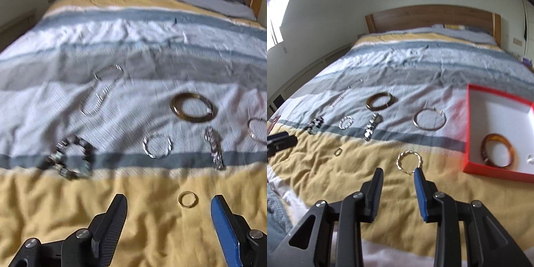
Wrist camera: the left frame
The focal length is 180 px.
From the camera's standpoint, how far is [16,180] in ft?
0.723

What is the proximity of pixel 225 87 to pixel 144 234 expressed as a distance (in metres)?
0.327

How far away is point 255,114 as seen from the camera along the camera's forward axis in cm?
29.6

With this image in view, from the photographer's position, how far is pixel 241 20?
3.428 ft

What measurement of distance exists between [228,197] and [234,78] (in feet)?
1.061

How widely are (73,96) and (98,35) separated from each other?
40.7 cm

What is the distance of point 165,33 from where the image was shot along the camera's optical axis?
23.83 inches

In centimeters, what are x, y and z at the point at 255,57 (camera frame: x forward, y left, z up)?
(51.5, -42.5, 29.6)

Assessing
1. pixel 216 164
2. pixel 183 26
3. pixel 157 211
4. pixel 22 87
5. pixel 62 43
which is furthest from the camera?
pixel 183 26

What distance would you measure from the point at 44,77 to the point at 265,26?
7.016 feet

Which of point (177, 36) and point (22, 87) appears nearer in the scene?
point (22, 87)

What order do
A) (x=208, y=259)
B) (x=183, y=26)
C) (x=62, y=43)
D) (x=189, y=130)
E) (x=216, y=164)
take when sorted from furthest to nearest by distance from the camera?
(x=183, y=26)
(x=62, y=43)
(x=189, y=130)
(x=216, y=164)
(x=208, y=259)

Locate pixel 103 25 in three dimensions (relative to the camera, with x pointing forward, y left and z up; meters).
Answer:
(0.711, 0.155, 0.477)

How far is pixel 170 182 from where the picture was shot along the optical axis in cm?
21.2

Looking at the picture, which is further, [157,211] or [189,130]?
[189,130]

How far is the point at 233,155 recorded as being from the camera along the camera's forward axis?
23.3cm

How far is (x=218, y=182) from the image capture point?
0.205 m

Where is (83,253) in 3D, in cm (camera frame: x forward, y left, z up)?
(5.7, 2.1, -4.3)

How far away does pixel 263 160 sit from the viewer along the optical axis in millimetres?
224

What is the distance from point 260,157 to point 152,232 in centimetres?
19.4

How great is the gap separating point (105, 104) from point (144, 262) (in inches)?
9.74

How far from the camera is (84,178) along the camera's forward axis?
220mm

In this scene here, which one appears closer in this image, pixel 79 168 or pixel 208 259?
pixel 208 259
